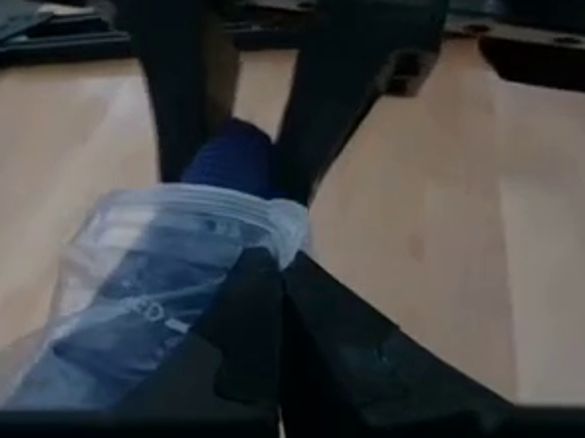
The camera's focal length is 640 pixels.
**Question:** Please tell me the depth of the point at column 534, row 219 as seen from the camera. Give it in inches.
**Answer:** 14.8 inches

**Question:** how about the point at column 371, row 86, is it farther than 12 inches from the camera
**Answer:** no

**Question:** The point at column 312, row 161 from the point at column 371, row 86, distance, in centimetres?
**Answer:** 2.2 centimetres

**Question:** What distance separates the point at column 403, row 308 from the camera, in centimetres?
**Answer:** 34.3 centimetres

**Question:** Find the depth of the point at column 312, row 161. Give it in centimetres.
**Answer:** 15.0 centimetres

